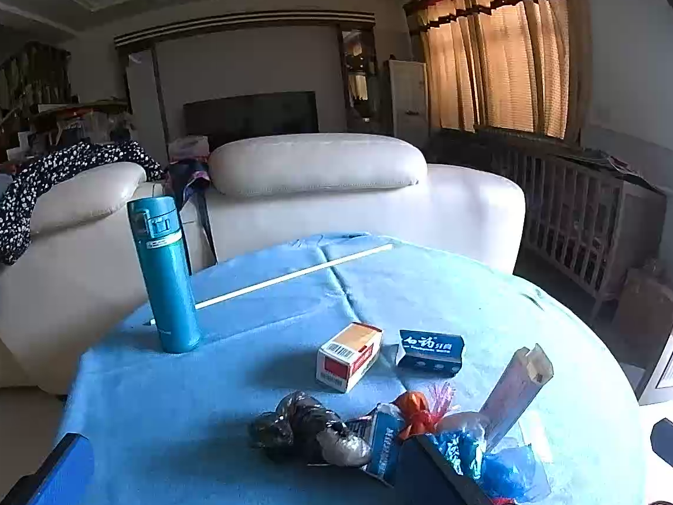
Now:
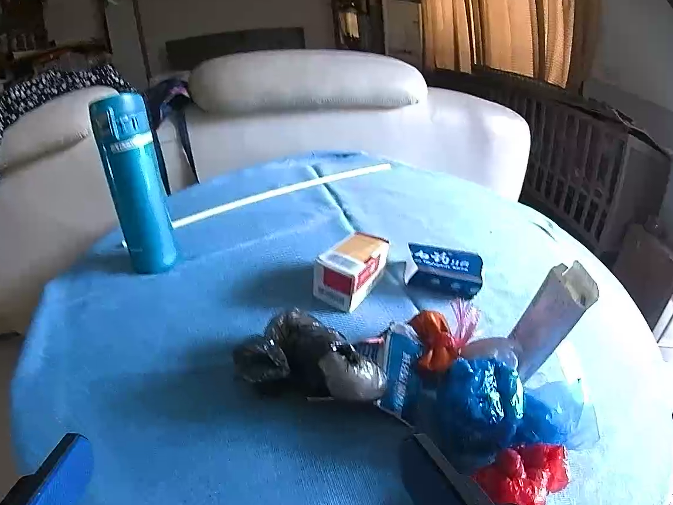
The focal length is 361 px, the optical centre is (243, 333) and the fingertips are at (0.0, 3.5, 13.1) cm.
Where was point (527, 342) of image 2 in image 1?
[494, 415]
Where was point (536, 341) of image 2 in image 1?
[501, 414]
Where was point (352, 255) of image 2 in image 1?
[349, 345]
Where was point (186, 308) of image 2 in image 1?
[208, 386]
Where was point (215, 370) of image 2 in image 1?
[233, 440]
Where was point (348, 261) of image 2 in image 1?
[345, 350]
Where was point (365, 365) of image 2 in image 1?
[352, 439]
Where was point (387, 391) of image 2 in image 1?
[371, 459]
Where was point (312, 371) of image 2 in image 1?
[311, 443]
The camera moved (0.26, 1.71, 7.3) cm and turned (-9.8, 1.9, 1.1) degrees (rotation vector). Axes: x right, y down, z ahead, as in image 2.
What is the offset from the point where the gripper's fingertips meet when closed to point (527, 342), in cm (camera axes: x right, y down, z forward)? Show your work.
In image 1: (494, 415)
Lens distortion: too large to triangulate
Estimated depth ≈ 23.7 cm
Right of the camera ≈ 24.2 cm
Down from the camera ≈ 0.8 cm
Offset = (right, down, depth) - fingertips = (24.2, 0.8, 23.7) - (0.0, 3.5, 13.1) = (24.2, -2.7, 10.6) cm
Between the fingers? no
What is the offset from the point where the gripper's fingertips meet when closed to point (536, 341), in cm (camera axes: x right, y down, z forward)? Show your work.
In image 1: (501, 414)
Lens distortion: too large to triangulate
Estimated depth ≈ 22.6 cm
Right of the camera ≈ 24.2 cm
Down from the camera ≈ 0.7 cm
Offset = (right, down, depth) - fingertips = (24.2, 0.7, 22.6) - (0.0, 3.5, 13.1) = (24.2, -2.8, 9.5) cm
Between the fingers? no
